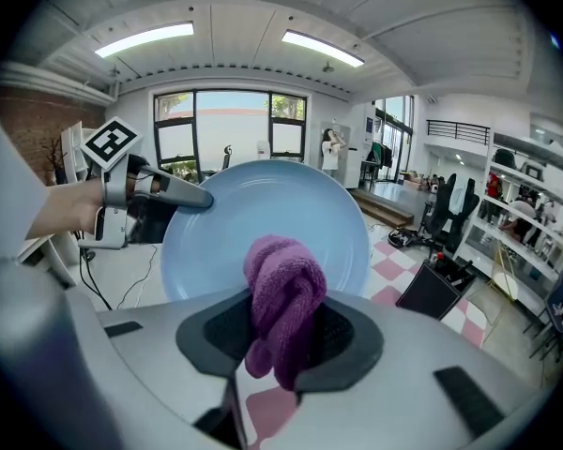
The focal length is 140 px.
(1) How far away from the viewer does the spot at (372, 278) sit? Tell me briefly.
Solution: Roughly 29.8 cm from the viewpoint.
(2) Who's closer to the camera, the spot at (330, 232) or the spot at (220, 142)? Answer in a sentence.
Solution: The spot at (330, 232) is the nearer one.
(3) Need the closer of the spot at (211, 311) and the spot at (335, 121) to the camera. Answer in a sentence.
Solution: It's the spot at (211, 311).
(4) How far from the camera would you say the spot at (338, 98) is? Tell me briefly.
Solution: 268.2 cm.
